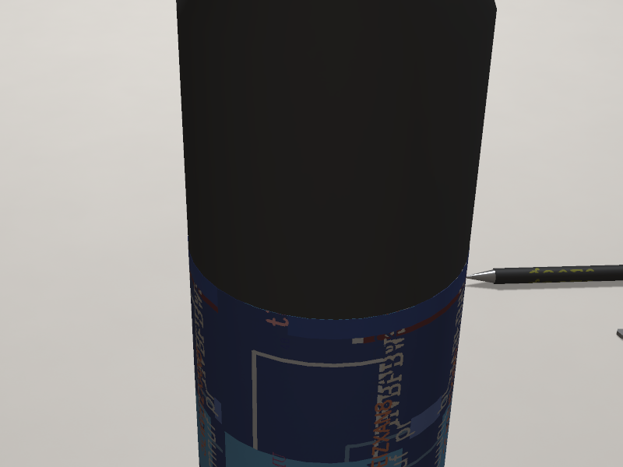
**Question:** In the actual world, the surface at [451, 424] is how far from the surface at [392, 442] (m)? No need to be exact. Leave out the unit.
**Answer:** 0.17

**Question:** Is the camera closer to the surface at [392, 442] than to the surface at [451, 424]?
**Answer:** yes

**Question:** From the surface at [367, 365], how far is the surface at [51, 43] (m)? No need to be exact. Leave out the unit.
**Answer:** 0.64

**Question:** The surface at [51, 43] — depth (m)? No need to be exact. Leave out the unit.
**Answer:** 0.87

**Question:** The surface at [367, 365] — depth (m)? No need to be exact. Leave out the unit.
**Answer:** 0.31

